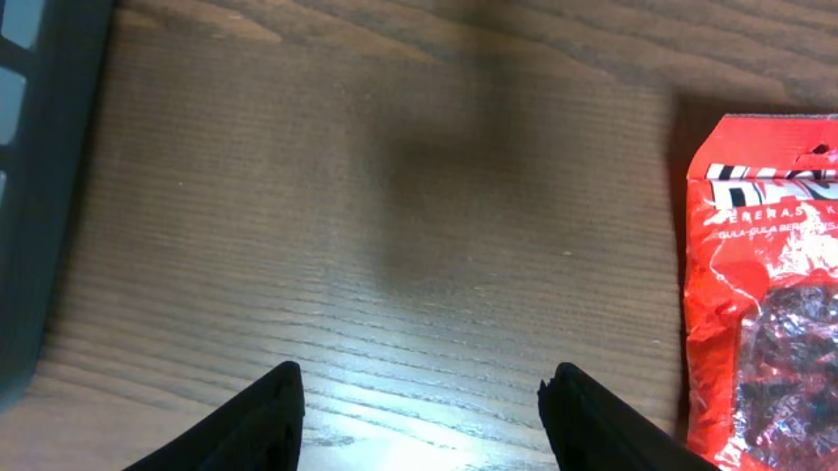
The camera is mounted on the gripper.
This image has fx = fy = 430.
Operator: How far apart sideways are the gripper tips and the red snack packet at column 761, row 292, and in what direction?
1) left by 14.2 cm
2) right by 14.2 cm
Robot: 2
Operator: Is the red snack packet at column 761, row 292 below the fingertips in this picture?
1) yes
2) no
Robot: 2
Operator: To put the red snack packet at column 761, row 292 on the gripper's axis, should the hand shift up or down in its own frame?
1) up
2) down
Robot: 2
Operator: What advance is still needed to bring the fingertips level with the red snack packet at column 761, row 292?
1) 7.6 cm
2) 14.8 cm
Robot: 1
